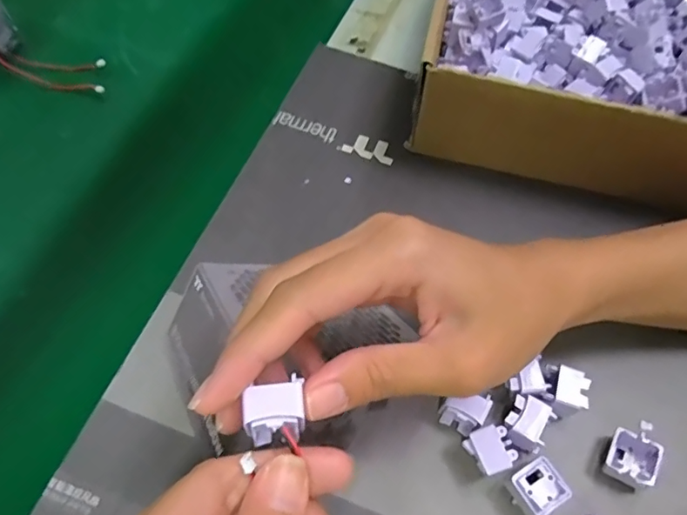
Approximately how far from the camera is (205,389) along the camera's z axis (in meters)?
0.165

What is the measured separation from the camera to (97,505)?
0.755ft

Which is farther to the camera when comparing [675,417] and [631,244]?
[675,417]

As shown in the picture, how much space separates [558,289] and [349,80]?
0.776 ft

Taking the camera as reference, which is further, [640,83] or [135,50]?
[135,50]

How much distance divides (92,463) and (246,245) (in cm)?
13.1

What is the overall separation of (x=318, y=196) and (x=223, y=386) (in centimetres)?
17.5

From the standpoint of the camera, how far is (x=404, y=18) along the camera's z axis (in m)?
0.409

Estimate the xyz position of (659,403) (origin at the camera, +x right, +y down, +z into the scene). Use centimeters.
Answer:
(16.0, 7.4, 26.3)

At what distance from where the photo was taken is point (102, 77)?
396mm

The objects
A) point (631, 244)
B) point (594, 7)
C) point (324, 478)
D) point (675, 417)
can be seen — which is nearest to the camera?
point (324, 478)

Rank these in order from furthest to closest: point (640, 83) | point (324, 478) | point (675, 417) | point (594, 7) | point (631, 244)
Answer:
point (594, 7), point (640, 83), point (675, 417), point (631, 244), point (324, 478)

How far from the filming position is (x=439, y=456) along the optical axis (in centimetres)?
24.8

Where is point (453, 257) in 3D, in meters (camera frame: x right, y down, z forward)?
(0.039, 0.000, 0.187)

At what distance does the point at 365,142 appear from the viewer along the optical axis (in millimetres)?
345

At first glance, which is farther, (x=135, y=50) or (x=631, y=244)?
(x=135, y=50)

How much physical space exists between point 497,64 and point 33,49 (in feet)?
1.177

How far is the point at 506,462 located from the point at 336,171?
0.193 metres

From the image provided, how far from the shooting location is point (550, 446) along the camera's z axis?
9.90 inches

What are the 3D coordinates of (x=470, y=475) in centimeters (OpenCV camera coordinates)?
(6.0, 10.2, 24.4)

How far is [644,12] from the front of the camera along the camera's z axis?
1.129 feet

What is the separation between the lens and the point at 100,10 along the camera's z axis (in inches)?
17.14

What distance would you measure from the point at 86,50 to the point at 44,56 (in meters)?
0.034
